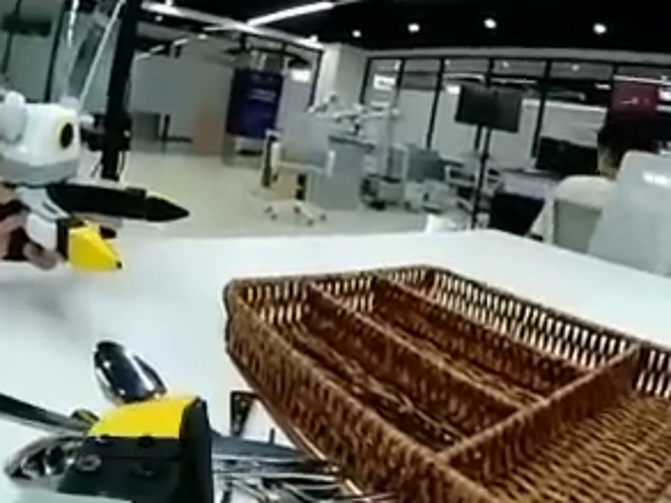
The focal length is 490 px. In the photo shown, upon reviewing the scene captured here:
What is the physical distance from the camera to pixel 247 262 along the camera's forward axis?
63.7 cm

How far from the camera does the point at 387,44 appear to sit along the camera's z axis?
18.510 feet

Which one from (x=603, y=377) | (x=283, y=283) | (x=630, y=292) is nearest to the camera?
(x=603, y=377)

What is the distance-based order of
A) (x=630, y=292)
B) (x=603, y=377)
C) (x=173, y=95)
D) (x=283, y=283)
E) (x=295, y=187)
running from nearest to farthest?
(x=603, y=377) < (x=283, y=283) < (x=630, y=292) < (x=295, y=187) < (x=173, y=95)

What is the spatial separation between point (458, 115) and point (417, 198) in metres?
1.309

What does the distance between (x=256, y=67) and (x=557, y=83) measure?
12.094 feet

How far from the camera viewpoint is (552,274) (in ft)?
2.477

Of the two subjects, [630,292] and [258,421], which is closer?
[258,421]

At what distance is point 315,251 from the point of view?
738 millimetres

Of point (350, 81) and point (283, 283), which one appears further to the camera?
point (350, 81)

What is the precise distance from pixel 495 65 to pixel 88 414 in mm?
5876

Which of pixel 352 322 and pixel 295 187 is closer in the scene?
pixel 352 322

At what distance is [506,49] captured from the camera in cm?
518.0

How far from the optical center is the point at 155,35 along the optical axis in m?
5.601

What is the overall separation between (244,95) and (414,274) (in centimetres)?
566.8

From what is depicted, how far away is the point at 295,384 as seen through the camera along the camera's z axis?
304 millimetres

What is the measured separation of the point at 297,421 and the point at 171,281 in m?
0.291

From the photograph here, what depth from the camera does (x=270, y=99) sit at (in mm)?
5727

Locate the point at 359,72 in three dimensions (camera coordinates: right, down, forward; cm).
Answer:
(23.8, -220.8, 577.2)

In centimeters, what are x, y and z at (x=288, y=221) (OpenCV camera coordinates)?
(-41.1, -24.9, 421.2)

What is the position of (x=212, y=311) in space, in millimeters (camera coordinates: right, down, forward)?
(-127, 61, 482)

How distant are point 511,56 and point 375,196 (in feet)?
7.686

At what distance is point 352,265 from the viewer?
68.8cm
